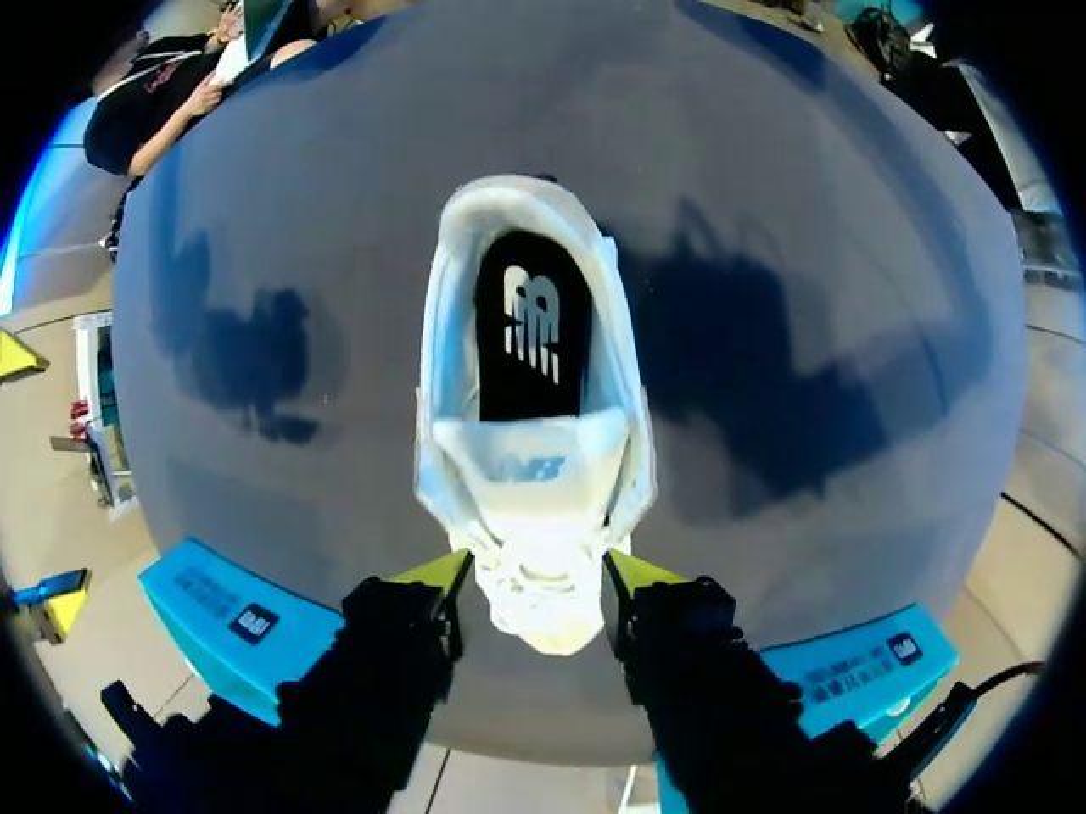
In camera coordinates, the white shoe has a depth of 13 centimetres.
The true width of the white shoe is 9 centimetres.
